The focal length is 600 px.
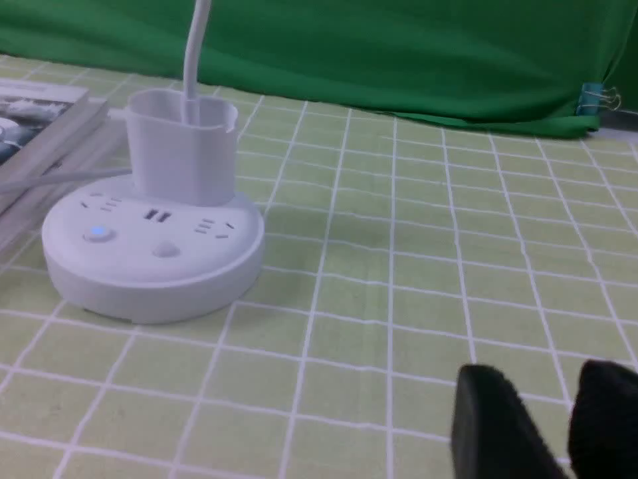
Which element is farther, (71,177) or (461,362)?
(71,177)

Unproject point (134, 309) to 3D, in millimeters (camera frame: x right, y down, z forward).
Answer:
(-100, 38, 325)

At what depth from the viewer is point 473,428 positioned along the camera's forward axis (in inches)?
3.95

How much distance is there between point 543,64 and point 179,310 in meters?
0.463

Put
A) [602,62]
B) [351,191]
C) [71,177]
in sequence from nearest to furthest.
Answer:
[71,177], [351,191], [602,62]

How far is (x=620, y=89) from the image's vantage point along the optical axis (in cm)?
65.1

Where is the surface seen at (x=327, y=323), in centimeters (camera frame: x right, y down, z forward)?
(0.5, 4.9, 35.0)

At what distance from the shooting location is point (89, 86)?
59.3cm

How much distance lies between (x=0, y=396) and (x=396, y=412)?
19.1cm

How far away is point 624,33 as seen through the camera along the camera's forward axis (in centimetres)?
59.1

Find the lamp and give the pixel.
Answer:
[151, 257]

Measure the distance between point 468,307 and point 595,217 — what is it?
0.186 metres

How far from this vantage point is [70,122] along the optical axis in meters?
0.440

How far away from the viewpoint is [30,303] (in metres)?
0.336

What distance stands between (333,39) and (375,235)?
0.264 m

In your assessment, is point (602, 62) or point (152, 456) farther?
point (602, 62)

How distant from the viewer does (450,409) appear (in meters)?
0.310

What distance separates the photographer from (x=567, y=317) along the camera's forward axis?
1.259ft
